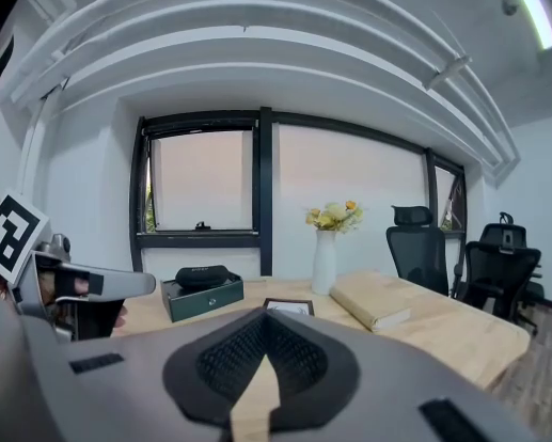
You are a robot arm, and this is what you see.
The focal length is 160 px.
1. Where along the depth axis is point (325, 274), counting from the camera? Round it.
The camera is 53 centimetres from point (325, 274).
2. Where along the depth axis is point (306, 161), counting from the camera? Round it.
The camera is 112 centimetres from point (306, 161).
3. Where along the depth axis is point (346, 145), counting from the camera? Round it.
The camera is 118 centimetres from point (346, 145).
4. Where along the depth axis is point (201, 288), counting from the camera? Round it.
The camera is 41 centimetres from point (201, 288).
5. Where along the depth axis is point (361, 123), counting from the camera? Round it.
The camera is 113 centimetres from point (361, 123).
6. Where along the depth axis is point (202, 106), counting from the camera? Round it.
The camera is 89 centimetres from point (202, 106).
